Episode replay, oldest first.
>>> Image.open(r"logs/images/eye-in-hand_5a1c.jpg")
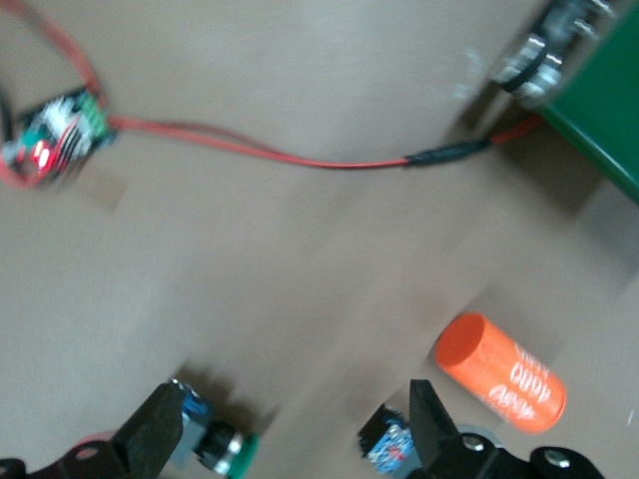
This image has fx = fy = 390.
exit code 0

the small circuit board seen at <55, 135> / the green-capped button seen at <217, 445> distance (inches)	8.7
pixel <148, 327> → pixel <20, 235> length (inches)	3.9
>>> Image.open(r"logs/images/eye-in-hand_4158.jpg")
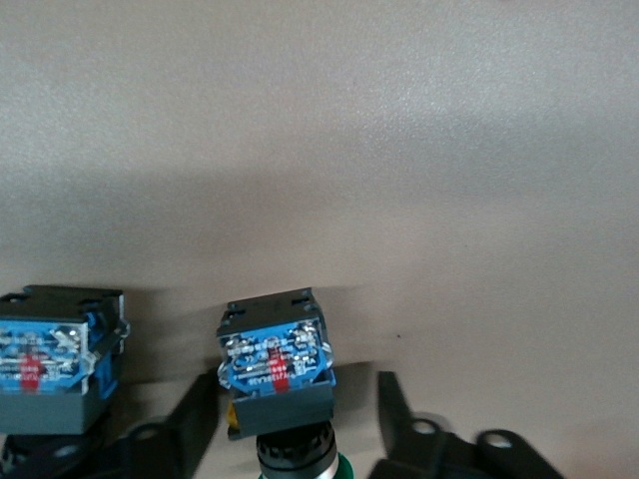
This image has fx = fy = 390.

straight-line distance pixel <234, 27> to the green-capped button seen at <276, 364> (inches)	4.3
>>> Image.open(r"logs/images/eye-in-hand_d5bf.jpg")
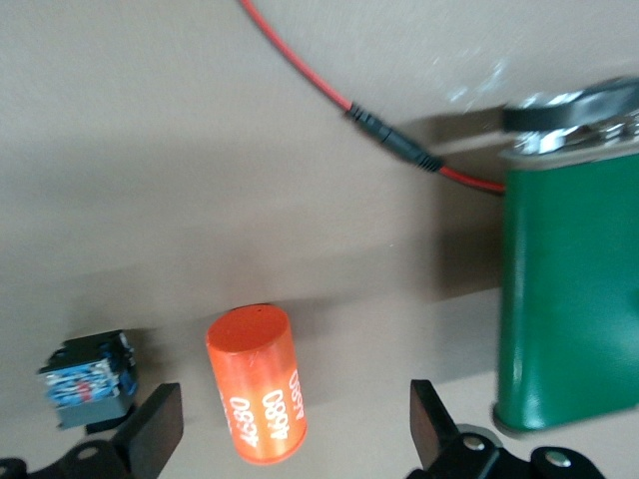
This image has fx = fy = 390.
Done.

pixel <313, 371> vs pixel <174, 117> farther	pixel <313, 371>
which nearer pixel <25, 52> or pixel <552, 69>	pixel <25, 52>
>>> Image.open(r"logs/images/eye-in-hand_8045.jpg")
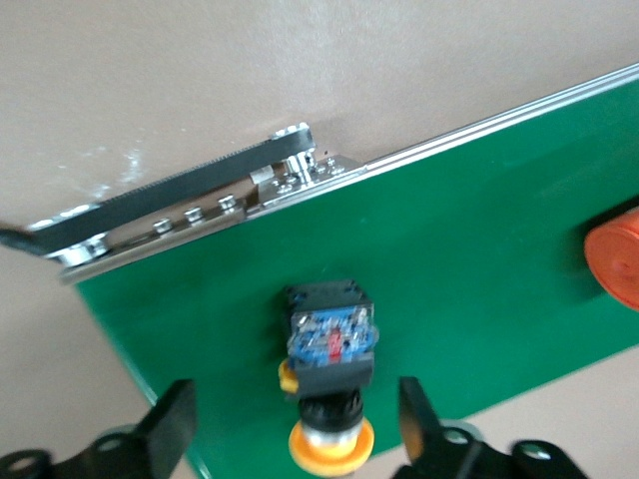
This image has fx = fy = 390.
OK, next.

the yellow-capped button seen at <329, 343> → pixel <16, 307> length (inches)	7.5
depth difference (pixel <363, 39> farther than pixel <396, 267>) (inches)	1.2
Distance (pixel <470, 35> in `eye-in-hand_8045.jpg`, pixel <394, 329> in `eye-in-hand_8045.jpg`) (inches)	6.8
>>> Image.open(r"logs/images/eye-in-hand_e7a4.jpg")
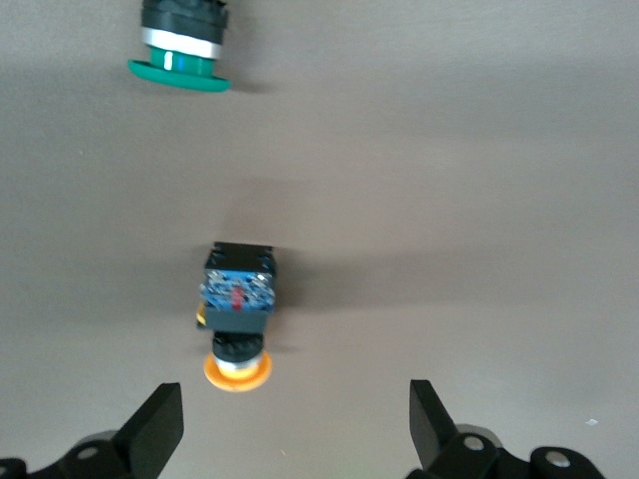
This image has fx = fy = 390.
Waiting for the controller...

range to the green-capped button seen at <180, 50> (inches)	5.4
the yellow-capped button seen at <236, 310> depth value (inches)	7.7
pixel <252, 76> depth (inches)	6.7
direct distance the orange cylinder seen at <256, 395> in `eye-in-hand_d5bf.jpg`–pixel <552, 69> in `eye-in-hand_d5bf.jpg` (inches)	9.4
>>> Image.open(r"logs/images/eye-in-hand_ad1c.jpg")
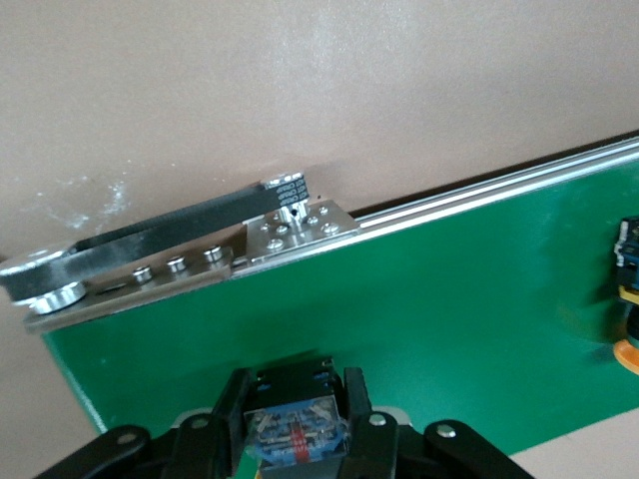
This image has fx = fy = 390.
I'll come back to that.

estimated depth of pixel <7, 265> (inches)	5.6
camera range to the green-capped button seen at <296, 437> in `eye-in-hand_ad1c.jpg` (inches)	5.3
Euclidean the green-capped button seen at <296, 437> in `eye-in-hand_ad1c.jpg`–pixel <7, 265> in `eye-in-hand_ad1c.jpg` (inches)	4.8
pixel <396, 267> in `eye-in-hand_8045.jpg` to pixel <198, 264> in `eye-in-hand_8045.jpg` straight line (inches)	3.5
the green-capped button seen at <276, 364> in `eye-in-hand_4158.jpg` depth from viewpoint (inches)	5.0
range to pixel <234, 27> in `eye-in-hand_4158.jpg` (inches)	4.8
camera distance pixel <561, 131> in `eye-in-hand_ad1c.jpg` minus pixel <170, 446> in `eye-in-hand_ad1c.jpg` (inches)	5.0
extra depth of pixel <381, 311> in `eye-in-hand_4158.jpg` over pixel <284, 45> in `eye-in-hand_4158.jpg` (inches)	1.1
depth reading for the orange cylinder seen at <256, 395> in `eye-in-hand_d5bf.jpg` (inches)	8.1
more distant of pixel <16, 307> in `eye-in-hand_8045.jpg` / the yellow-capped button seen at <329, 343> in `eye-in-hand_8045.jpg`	pixel <16, 307> in `eye-in-hand_8045.jpg`
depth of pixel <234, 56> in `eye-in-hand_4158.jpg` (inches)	4.9
